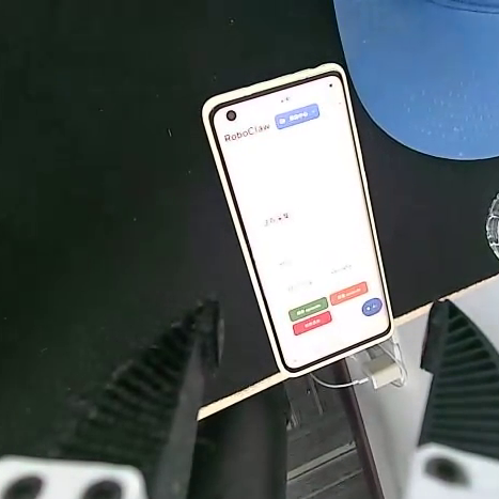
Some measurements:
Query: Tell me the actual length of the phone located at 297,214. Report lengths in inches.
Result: 6.5 in.
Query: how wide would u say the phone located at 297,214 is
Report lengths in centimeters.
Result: 7.8 cm.
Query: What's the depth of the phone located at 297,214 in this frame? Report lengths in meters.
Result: 0.263 m.
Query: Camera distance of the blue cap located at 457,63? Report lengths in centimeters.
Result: 23.7 cm.
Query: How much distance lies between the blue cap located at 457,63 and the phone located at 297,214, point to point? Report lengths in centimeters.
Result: 10.8 cm.
